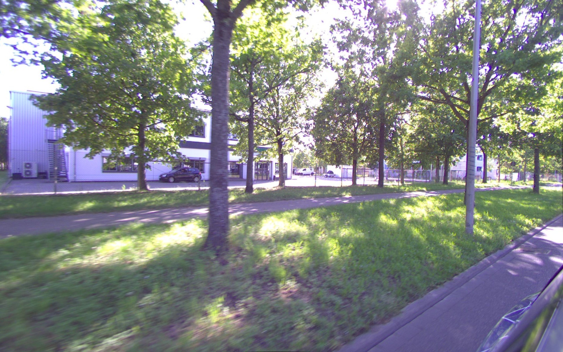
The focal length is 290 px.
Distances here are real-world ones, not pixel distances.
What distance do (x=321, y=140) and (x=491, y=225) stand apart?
60.7ft

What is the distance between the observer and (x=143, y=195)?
1202 cm

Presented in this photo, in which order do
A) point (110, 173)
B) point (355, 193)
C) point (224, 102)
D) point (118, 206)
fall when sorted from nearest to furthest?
1. point (224, 102)
2. point (118, 206)
3. point (355, 193)
4. point (110, 173)

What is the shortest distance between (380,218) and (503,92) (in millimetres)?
7264

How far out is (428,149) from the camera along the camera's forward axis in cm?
3022

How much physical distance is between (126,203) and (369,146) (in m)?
19.0

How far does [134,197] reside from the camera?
1072 centimetres

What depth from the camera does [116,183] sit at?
2531 centimetres

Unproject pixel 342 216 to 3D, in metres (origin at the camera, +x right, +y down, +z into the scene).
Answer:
(1.79, 1.18, 8.04)

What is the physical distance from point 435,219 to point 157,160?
1187cm

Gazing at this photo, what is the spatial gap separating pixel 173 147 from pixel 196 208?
23463 millimetres

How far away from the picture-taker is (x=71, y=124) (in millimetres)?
13535

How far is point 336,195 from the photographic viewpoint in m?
14.6

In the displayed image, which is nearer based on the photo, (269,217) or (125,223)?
(125,223)

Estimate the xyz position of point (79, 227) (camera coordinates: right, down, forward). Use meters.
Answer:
(-3.86, 1.04, 5.69)

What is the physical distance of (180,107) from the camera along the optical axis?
50.1 feet

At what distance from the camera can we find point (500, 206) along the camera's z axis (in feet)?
38.5

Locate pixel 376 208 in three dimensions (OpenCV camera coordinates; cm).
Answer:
(330, 114, 976)

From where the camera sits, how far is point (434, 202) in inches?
472

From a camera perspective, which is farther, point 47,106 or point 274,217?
point 47,106

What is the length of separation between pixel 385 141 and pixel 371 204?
13869 millimetres

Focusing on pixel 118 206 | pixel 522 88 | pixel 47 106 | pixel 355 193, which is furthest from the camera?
pixel 355 193
